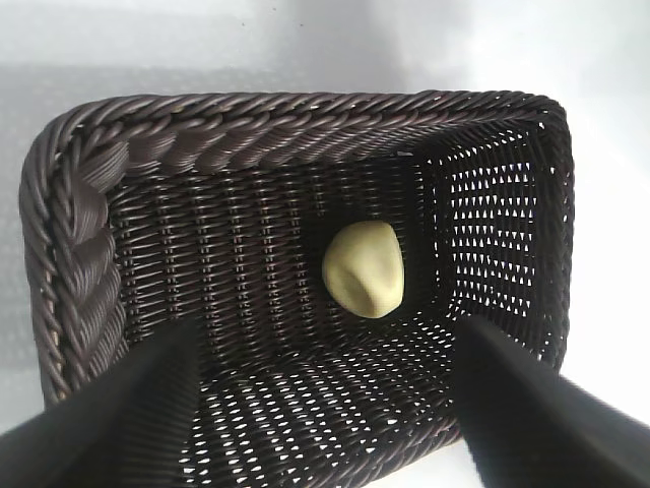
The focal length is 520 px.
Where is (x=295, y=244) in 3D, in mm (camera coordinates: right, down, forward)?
(-22, 9, 315)

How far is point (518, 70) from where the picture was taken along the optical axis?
0.411 metres

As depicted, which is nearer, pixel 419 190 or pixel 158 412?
pixel 158 412

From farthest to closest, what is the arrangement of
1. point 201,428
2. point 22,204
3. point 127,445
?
point 201,428 → point 22,204 → point 127,445

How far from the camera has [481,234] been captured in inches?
13.20

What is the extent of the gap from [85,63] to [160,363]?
22.3 centimetres

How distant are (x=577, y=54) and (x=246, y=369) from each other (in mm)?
370

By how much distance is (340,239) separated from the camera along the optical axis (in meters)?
0.317

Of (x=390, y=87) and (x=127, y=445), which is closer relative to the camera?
(x=127, y=445)

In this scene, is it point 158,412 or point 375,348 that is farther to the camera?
point 375,348

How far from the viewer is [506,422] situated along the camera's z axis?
9.9 cm

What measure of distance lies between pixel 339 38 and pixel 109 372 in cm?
28.8

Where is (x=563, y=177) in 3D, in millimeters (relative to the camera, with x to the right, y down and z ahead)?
(130, -30, 295)

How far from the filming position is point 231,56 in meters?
0.298

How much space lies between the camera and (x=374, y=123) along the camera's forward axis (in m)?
0.229

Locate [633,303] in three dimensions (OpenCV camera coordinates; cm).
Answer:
(29.8, 7.2, 52.2)

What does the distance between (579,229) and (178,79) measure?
36.3cm

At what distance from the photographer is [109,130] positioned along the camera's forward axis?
0.581ft

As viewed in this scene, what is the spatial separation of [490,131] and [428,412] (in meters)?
0.159

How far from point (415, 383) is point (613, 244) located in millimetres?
299

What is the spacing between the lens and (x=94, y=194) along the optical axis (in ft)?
0.712

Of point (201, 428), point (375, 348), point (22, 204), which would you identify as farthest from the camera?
point (375, 348)

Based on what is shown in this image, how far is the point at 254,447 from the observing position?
0.837 ft
